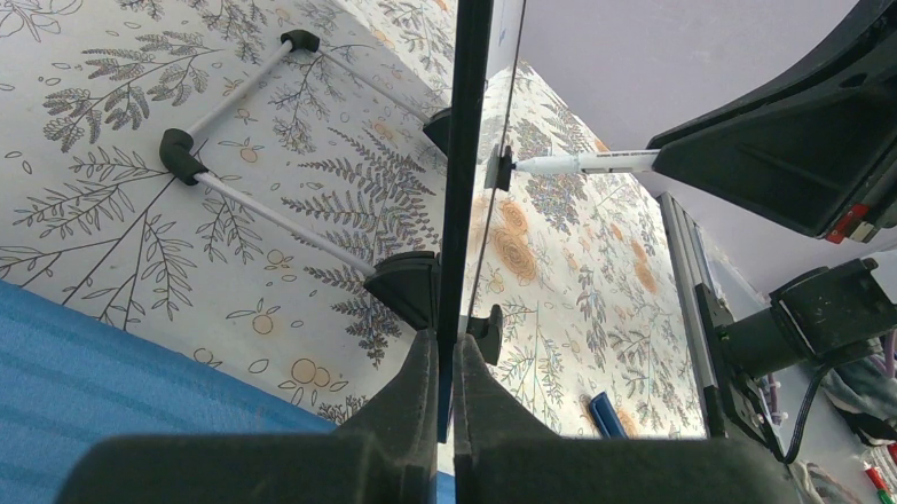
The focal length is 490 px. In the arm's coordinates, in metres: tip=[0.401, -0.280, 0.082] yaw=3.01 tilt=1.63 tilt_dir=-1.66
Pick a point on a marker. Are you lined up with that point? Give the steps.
Marker: pixel (618, 160)
Where the gripper would land, going straight down: (332, 432)
Offset right in the picture ≈ 0.069 m
Offset up in the picture ≈ 0.117 m
Picture right, in the arm's axes = (cos(yaw), sin(yaw)) = (cos(3.01), sin(3.01)) = (-0.991, 0.131)
Picture up, in the arm's axes = (-sin(yaw), cos(yaw)) = (-0.131, -0.991)
Move = offset right × picture right + offset up × picture up = 0.069 × (-0.991, 0.131) + 0.117 × (-0.131, -0.991) = (-0.084, -0.107) m
Target = tip + move = (0.401, -0.280) + (-0.084, -0.107) = (0.317, -0.387) m
Distance to move = √((-0.084)² + (-0.107)²) = 0.136 m
Lined up (within 0.02 m)? 0.136 ≥ 0.02, so no
